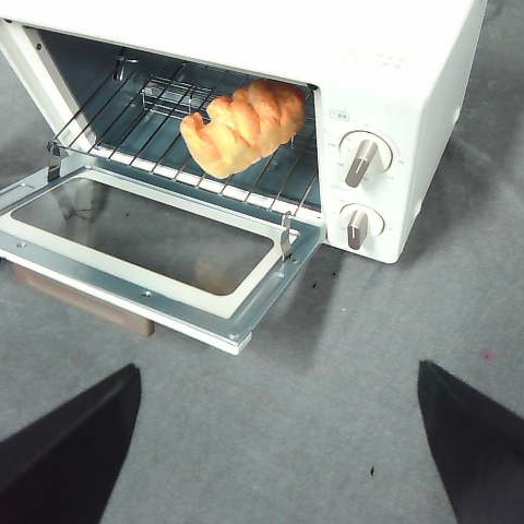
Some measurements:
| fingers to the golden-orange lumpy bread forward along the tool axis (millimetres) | 289 |
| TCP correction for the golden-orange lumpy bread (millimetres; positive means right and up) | (-26, 30) |
